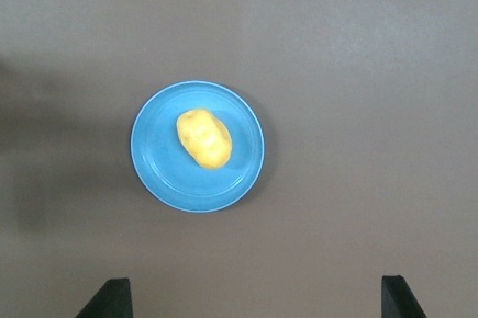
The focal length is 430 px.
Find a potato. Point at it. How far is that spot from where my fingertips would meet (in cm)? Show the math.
Where the fingertips would meet: pixel (257, 284), depth ≈ 16.4 cm
Potato: pixel (206, 138), depth ≈ 59.6 cm
Forward = object depth - fingertip depth = 59.6 - 16.4 = 43.2 cm
Right of the fingertips ≈ -10.0 cm
Down from the fingertips ≈ -4.8 cm
Total distance = √(forward² + right² + down²) = √(43.2² + (-10.0)² + (-4.8)²) = 44.6 cm
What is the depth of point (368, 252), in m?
0.672
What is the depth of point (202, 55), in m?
0.629
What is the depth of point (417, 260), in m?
0.673
